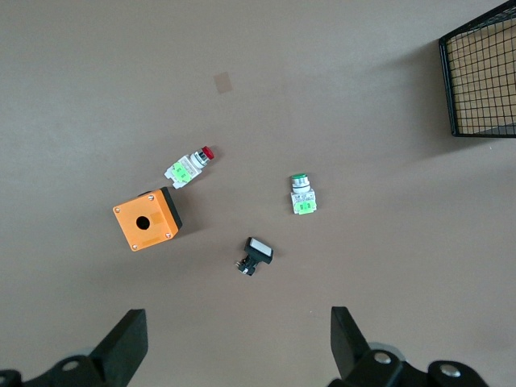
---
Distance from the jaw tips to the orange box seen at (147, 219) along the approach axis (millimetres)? ~318 millimeters.
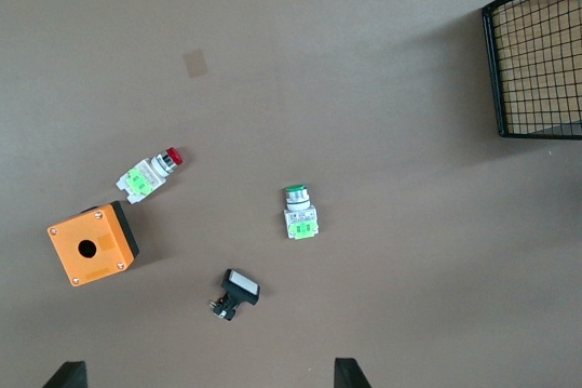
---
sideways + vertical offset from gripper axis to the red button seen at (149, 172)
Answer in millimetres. Left: 98 millimeters, up: 79 millimeters.
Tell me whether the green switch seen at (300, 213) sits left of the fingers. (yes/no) No.
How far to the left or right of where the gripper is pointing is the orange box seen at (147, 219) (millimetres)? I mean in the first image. Left: 165 millimeters.
